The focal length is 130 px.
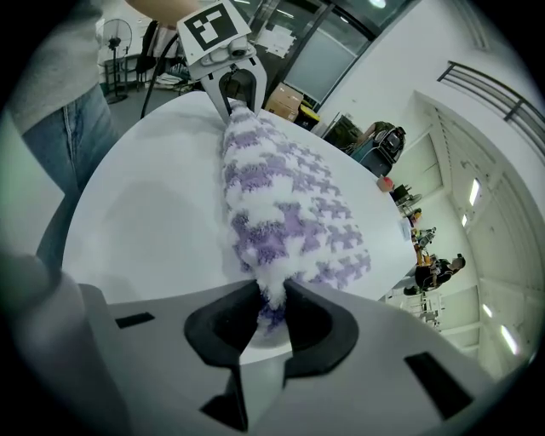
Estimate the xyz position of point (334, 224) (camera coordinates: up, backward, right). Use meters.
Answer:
(-0.014, -0.208, 0.101)

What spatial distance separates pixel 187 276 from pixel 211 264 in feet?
0.08

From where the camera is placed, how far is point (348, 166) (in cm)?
46.3

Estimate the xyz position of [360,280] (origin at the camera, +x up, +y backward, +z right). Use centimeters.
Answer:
(-11.3, -18.8, 15.0)

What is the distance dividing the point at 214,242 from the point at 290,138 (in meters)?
0.34

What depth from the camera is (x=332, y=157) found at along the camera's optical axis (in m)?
0.41

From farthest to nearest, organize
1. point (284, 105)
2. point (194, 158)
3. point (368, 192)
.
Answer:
1. point (284, 105)
2. point (368, 192)
3. point (194, 158)

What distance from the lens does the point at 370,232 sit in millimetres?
287

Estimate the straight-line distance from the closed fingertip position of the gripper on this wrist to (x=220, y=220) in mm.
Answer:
75

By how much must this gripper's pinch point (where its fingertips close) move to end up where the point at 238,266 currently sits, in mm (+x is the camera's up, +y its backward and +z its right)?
(4, -13, -29)

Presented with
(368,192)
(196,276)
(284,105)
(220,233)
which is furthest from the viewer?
(284,105)

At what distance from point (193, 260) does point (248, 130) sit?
170mm

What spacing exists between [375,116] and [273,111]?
2208 mm

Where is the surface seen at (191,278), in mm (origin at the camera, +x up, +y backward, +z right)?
(-56, -97, -75)

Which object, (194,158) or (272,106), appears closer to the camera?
(194,158)

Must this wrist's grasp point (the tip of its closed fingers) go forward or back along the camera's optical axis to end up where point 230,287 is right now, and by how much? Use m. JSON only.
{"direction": "back", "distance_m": 0.023}

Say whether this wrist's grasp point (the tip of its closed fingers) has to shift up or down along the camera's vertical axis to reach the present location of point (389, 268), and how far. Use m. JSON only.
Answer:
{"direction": "down", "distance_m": 0.090}

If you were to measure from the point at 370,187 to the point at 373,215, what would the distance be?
22.8 centimetres

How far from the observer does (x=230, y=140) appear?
0.510 feet

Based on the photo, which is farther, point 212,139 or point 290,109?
point 290,109

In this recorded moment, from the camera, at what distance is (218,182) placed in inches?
6.03

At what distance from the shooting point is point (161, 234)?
0.10m

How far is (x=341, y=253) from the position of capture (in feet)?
0.61

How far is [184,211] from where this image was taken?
0.12 meters

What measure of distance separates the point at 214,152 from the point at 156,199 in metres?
0.11

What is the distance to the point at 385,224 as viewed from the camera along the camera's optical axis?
383 mm

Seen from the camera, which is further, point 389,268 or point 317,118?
point 317,118
